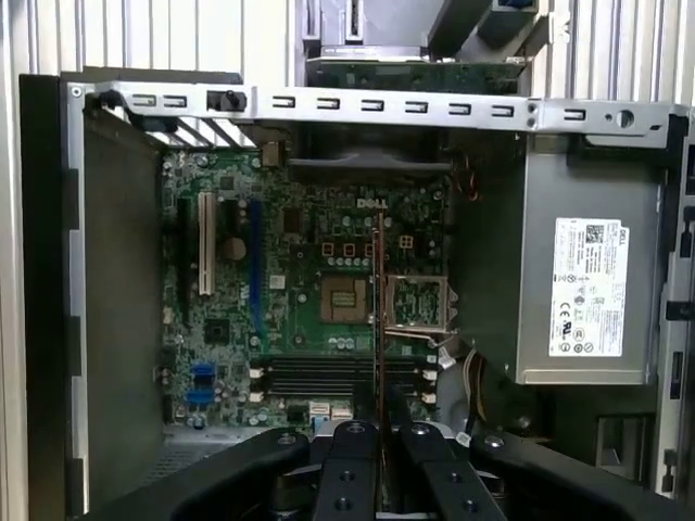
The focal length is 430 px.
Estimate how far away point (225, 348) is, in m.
0.38
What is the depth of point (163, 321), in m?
0.37
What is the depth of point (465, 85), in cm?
33.2
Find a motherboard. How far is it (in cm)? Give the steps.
Location: (268, 261)
Opposite edges: (163, 287), (451, 294)
Size in pixels = √((451 − 163)² + (294 − 287)²) = 288 px
True size ≈ 24.8 cm
Distance from the camera = focal length × true size ÷ size in pixels = 430 × 24.8 ÷ 288 = 37.0 cm
